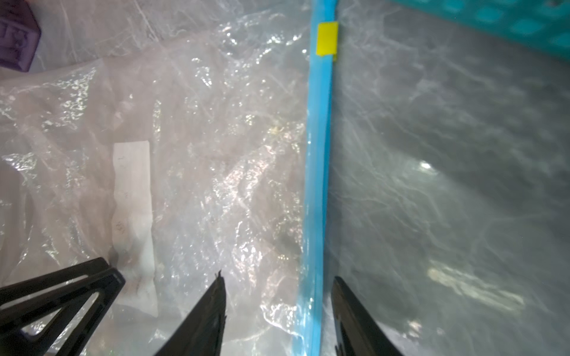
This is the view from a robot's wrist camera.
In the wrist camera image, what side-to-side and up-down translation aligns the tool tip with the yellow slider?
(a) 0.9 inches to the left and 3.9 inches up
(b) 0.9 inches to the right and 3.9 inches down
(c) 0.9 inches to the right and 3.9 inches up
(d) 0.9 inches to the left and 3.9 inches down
c

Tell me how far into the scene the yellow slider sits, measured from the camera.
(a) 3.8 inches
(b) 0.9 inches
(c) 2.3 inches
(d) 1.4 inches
a

